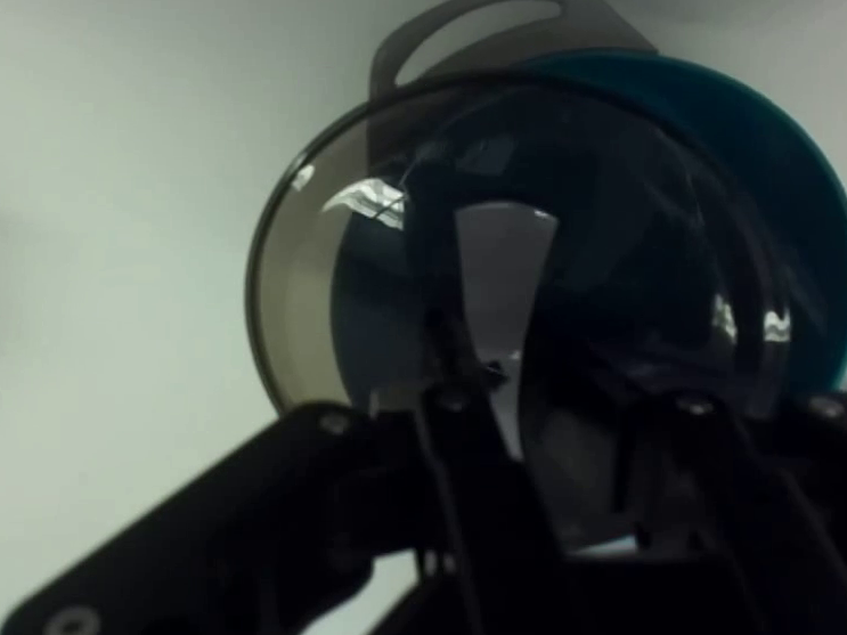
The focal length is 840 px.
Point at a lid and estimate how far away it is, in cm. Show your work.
Position in the image: (503, 238)
Edges: (254, 241), (767, 242)
Size in pixels = sqrt((767 - 254)^2 + (242 - 241)^2) = 513 px
True size ≈ 10.2 cm
Depth = focal length * true size / size in pixels = 840 * 10.2 / 513 = 16.7 cm
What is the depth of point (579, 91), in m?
0.161
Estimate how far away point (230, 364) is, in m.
0.285
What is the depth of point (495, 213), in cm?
16.8
